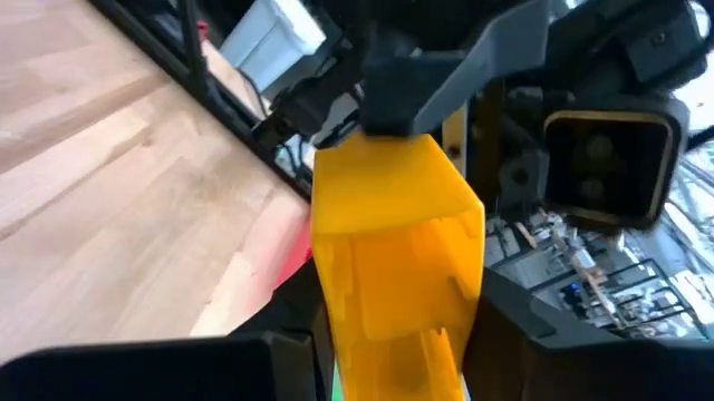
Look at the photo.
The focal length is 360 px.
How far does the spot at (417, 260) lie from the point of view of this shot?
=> 70 mm
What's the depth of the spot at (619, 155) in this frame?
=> 153 mm
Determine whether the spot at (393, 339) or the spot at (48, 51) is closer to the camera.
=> the spot at (393, 339)
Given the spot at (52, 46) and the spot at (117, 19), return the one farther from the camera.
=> the spot at (117, 19)
